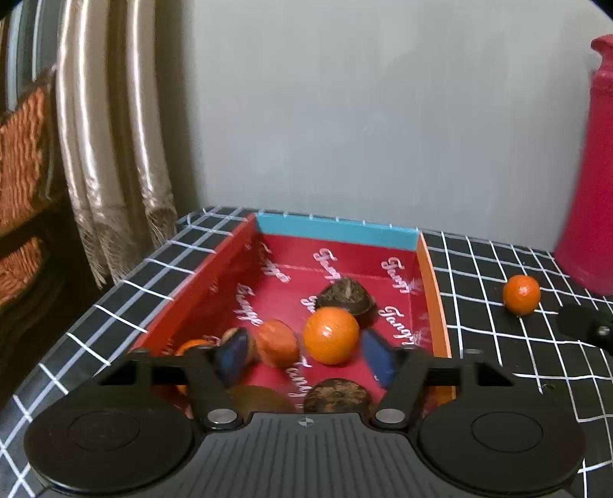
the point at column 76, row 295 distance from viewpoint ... 0.504 m
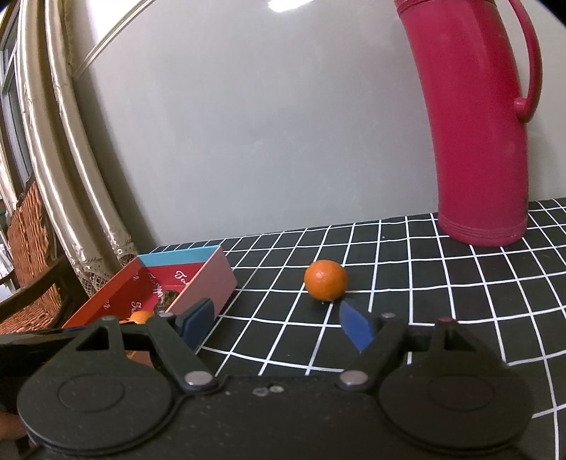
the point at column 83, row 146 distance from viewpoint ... 0.486 m
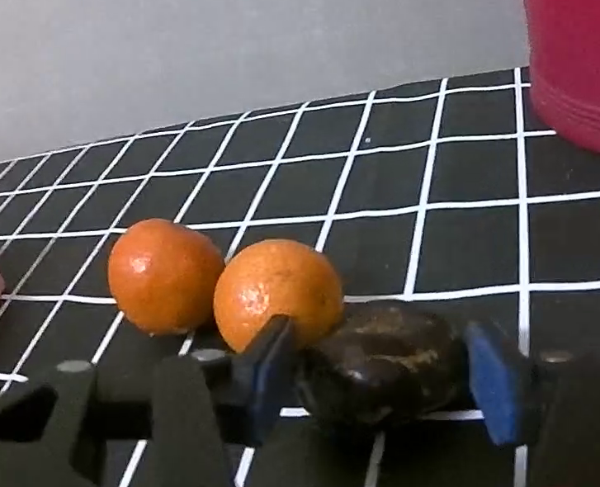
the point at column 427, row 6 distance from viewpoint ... 0.323 m
